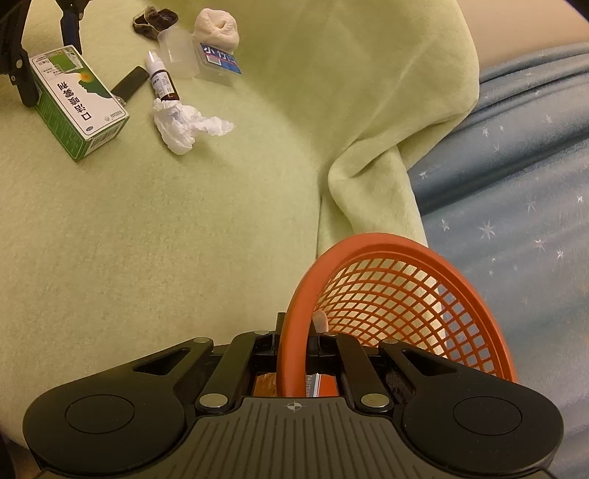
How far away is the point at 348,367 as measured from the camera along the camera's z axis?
0.074 meters

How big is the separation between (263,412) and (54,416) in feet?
0.159

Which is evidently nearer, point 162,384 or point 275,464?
point 275,464

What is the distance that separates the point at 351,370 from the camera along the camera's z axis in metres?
0.073

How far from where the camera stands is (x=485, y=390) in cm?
5.4

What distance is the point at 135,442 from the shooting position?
46mm

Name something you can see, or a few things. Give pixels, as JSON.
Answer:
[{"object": "orange mesh basket", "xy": [405, 295]}]

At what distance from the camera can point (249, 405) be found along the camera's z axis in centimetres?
6.0

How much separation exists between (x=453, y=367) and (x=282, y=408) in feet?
0.166

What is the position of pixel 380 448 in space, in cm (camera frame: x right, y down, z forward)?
(2.2, 3.4, 4.5)

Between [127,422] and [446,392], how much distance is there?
0.239 ft

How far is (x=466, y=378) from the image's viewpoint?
0.060 metres

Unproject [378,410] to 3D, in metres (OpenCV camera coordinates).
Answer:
(0.025, 0.031, 0.055)

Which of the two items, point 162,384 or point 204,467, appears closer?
point 204,467

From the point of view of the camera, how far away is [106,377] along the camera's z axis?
2.55 inches

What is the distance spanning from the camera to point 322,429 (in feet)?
0.170

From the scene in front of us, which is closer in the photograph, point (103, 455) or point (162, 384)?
point (103, 455)
